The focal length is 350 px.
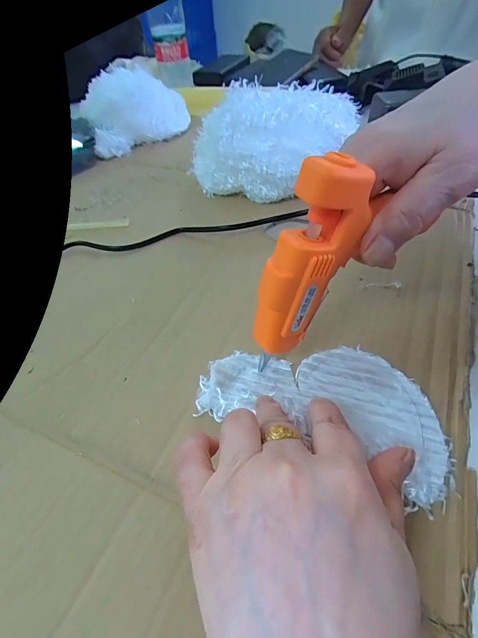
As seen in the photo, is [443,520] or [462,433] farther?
[462,433]

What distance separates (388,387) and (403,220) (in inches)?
4.06

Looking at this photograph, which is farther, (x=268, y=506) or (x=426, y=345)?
(x=426, y=345)

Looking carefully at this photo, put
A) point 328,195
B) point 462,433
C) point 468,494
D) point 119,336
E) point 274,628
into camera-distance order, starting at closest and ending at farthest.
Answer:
point 274,628
point 328,195
point 468,494
point 462,433
point 119,336

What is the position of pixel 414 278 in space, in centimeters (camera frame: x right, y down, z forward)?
(14.4, -3.3, 28.4)

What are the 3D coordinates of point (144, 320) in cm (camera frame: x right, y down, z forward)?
(-7.7, 0.2, 27.9)

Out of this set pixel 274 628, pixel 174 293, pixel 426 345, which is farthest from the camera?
pixel 174 293

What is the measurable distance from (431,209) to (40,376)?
0.269 meters

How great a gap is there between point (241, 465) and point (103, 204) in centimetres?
38.0

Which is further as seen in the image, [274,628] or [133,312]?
[133,312]

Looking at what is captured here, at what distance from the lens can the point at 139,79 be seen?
1.670ft

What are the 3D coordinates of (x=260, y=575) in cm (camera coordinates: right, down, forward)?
(0.7, 8.3, 11.2)

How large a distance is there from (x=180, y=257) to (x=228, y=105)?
0.157m

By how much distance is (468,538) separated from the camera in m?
0.166

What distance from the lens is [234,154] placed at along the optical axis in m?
0.360

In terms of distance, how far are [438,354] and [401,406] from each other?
0.056 metres

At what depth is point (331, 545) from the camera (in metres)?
0.113

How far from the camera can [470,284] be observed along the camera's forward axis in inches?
11.09

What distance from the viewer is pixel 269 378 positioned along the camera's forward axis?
23.3 centimetres

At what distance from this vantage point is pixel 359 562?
112 millimetres

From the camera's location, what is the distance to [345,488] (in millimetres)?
125

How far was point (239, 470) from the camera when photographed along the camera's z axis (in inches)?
5.34

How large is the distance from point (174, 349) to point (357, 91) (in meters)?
0.601
